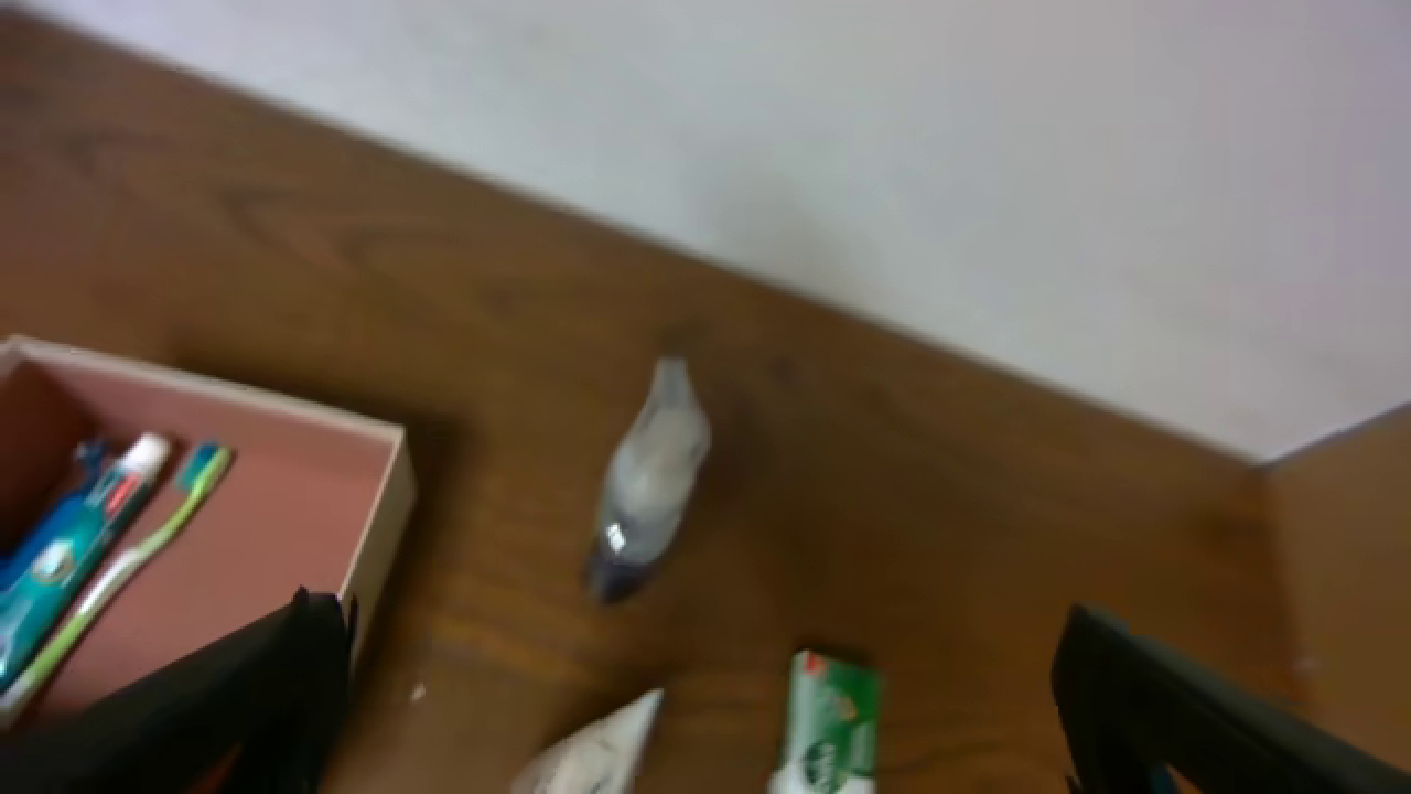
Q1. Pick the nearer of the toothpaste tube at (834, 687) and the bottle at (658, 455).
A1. the bottle

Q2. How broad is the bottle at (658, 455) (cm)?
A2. about 4 centimetres

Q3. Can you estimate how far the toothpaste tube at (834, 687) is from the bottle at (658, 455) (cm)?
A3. about 20 centimetres

